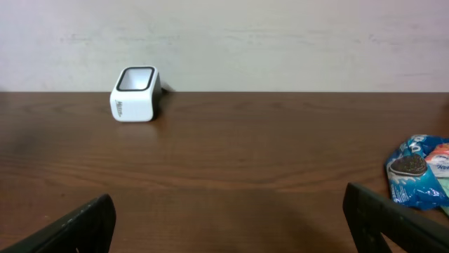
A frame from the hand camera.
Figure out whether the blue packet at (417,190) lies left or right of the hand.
Right.
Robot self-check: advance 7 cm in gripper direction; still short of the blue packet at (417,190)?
Yes.
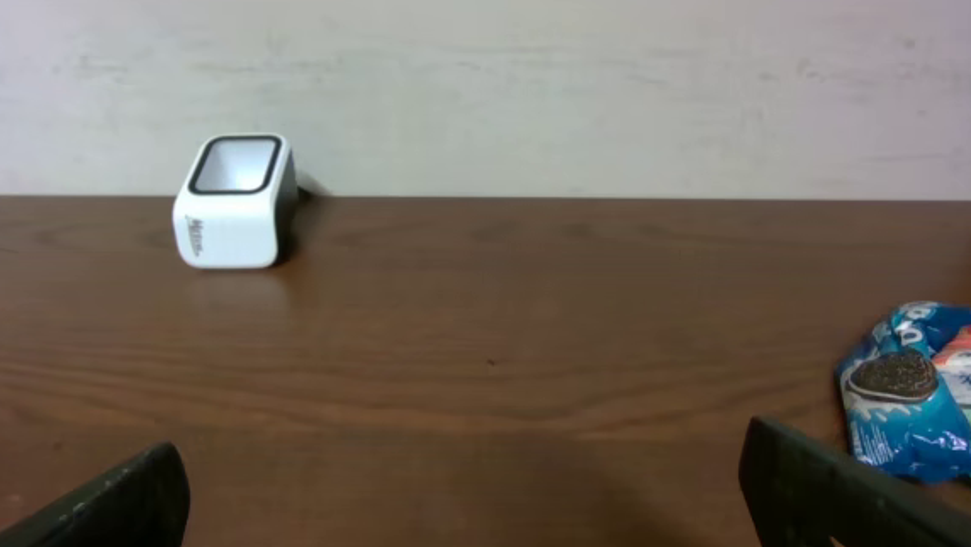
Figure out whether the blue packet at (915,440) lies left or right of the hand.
Right.
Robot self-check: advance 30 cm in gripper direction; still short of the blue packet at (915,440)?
No.
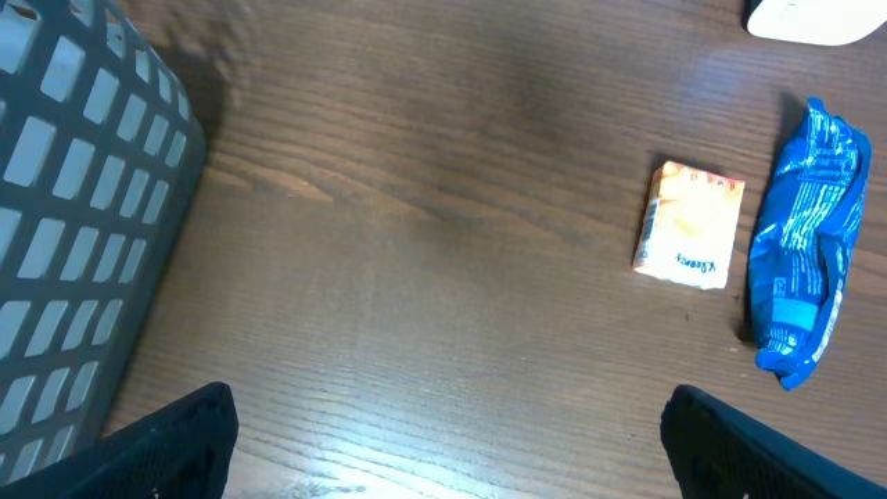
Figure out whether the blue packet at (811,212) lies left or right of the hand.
Right.
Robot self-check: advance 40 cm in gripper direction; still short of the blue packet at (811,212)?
No.
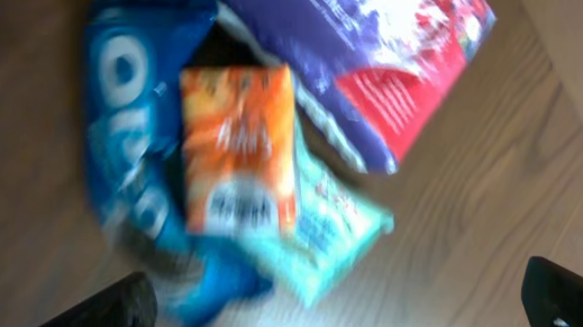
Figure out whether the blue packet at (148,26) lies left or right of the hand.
Left.
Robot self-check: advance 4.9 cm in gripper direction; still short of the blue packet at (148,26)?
Yes.
